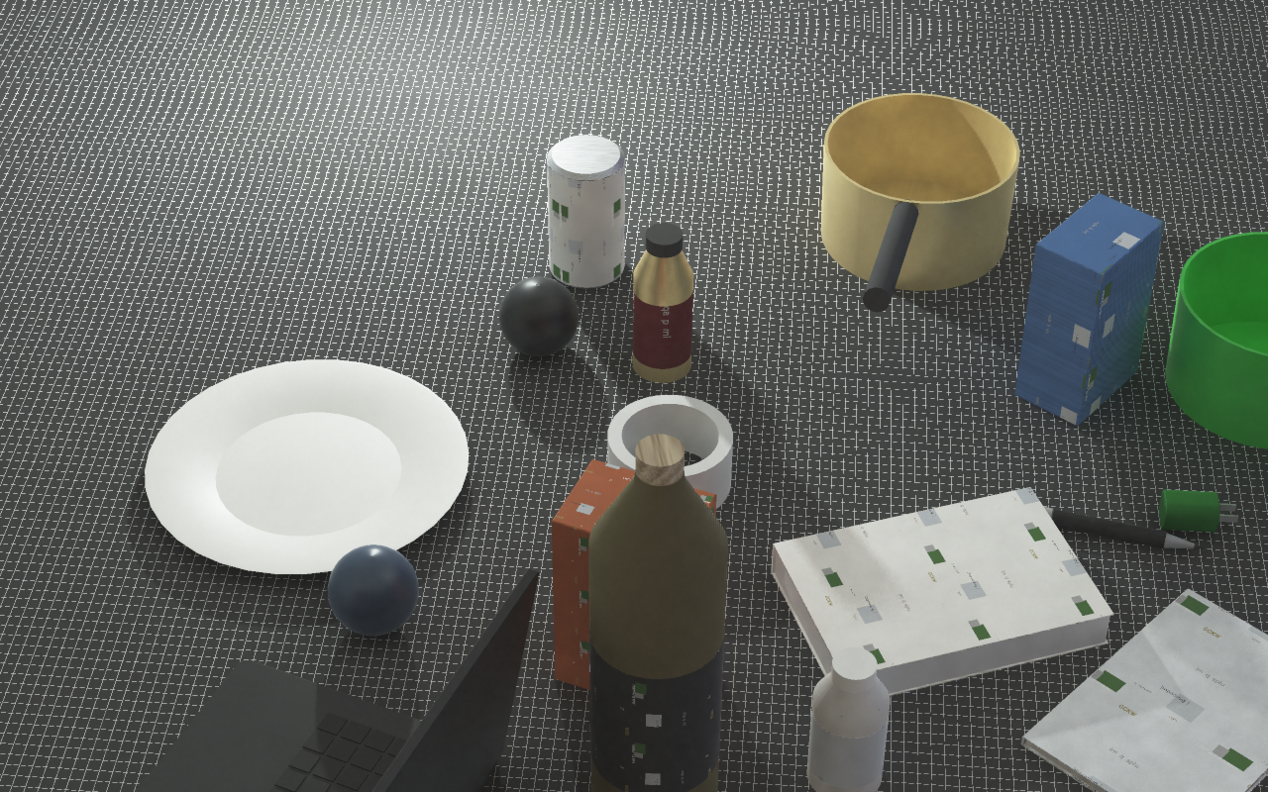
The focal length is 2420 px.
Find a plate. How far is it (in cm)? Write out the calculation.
Pixel: (305, 465)
Edge pixels: (146, 484), (468, 448)
Apparent size = √((468 − 146)² + (484 − 448)²) = 324 px
Physical size ≈ 25.2 cm
Depth = focal length × physical size ÷ apparent size = 2420 × 25.2 ÷ 324 = 188.2 cm
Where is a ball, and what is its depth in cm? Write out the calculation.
Pixel: (372, 590)
Edge pixels: (373, 544), (373, 635)
Apparent size = 635 − 544 = 91 px
Physical size ≈ 6.5 cm
Depth = focal length × physical size ÷ apparent size = 2420 × 6.5 ÷ 91 = 172.9 cm
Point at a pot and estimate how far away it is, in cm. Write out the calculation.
Pixel: (916, 167)
Edge pixels: (822, 200), (1011, 206)
Apparent size = √((1011 − 822)² + (206 − 200)²) = 189 px
Physical size ≈ 16.2 cm
Depth = focal length × physical size ÷ apparent size = 2420 × 16.2 ÷ 189 = 207.4 cm
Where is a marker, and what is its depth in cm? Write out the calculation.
Pixel: (1117, 530)
Edge pixels: (1050, 517), (1203, 548)
Apparent size = √((1203 − 1050)² + (548 − 517)²) = 156 px
Physical size ≈ 11.7 cm
Depth = focal length × physical size ÷ apparent size = 2420 × 11.7 ÷ 156 = 181.5 cm
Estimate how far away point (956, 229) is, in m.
2.07
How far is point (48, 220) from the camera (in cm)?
217.9
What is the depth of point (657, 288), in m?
1.95
